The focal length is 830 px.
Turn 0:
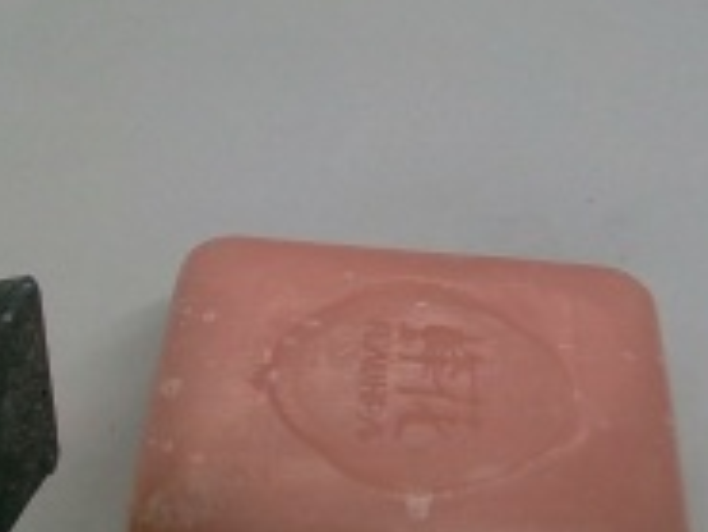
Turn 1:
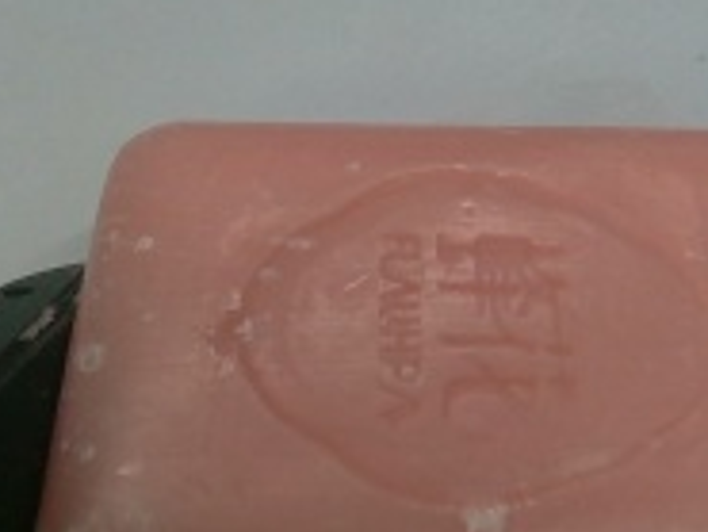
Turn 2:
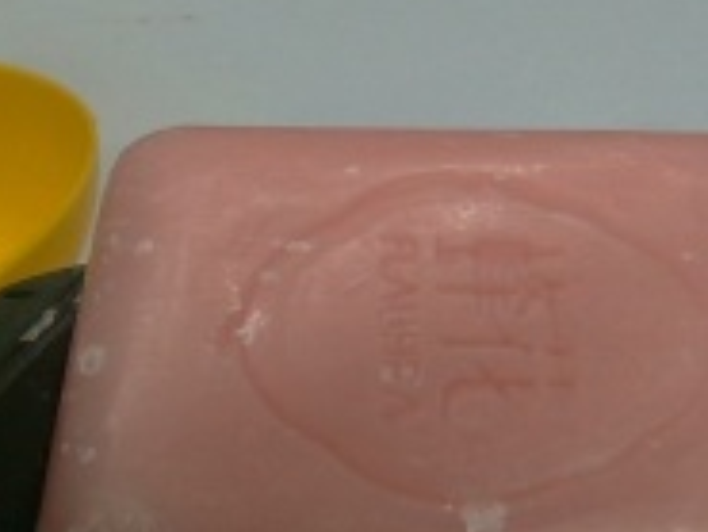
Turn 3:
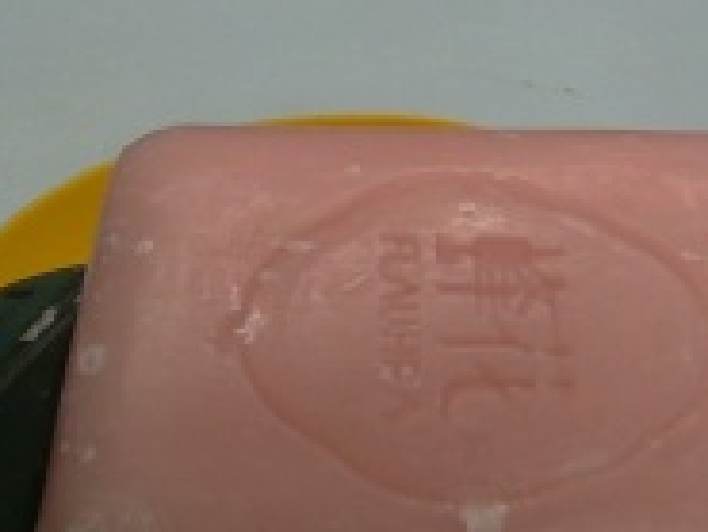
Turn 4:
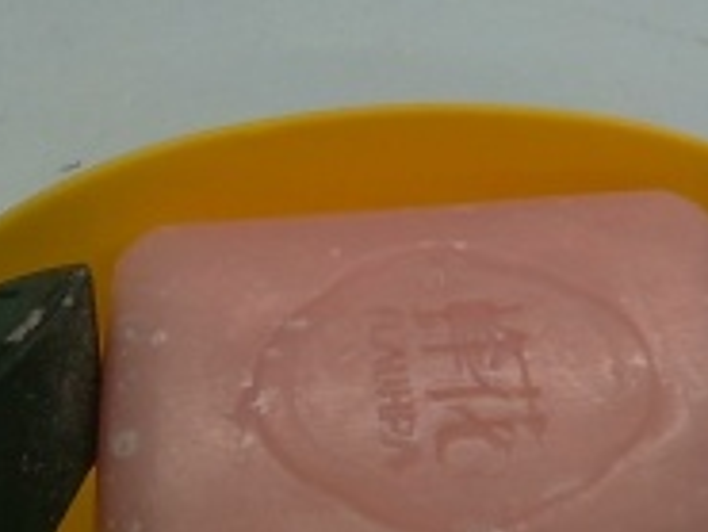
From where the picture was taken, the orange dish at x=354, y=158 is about 11.2cm away.
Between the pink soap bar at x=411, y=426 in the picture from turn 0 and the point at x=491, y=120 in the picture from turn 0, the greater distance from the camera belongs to the point at x=491, y=120 in the picture from turn 0.
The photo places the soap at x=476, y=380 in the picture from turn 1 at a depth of 6.6cm.
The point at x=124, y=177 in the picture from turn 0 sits 17.2cm from the camera.
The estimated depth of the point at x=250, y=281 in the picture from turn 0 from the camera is 12.6cm.
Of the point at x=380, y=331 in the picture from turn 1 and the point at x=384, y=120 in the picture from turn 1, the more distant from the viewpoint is the point at x=384, y=120 in the picture from turn 1.
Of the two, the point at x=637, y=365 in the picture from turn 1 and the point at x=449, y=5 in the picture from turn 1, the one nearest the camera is the point at x=637, y=365 in the picture from turn 1.
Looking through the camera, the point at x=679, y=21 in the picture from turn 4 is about 20.0cm away.
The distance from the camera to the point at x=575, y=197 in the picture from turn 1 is 7.5cm.
